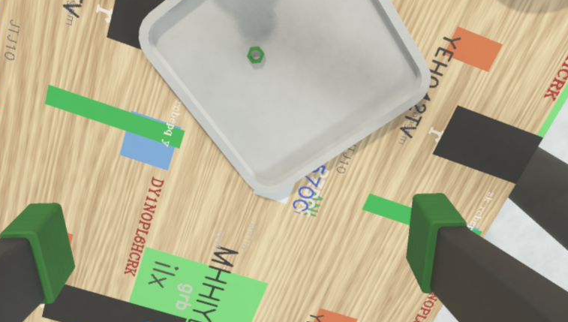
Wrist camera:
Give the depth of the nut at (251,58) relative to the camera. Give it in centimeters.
roughly 38.2 cm
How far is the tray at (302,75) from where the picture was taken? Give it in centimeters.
roughly 39.5 cm
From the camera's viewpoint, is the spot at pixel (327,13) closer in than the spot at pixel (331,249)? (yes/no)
yes
